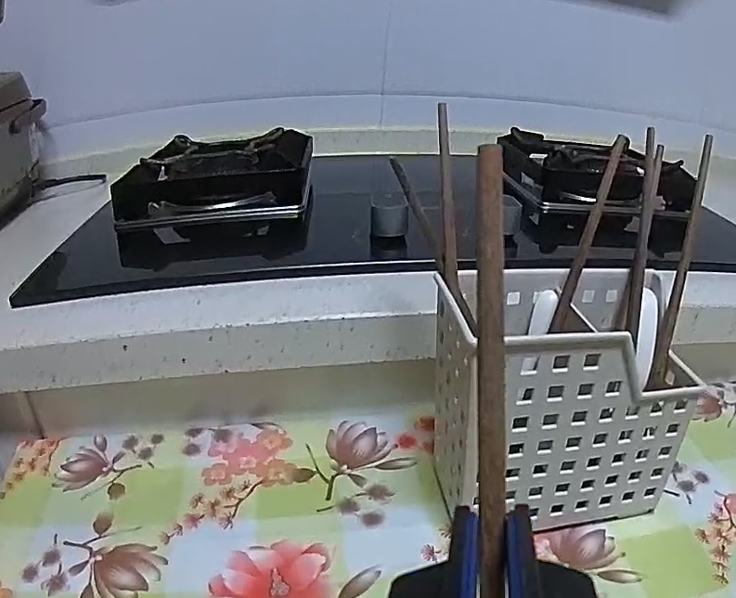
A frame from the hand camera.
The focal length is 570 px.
farther from camera: the spot at pixel (220, 415) than the spot at pixel (510, 299)? -> yes
Distance from the spot at pixel (173, 429) to the spot at pixel (532, 410)? -> around 294 mm
Distance from camera to the spot at pixel (662, 89) minus distance to the spot at pixel (532, 410): what is it? -> around 636 mm
Taking the spot at pixel (447, 517) as the reference, how far behind it is the spot at pixel (85, 97) in depth? -> around 508 mm
Taking depth into account, what's the distance between the spot at pixel (447, 517) and the spot at pixel (510, 299)? -> around 145 mm
How far is the spot at pixel (173, 429) from where the picture was taken? -> around 436 mm
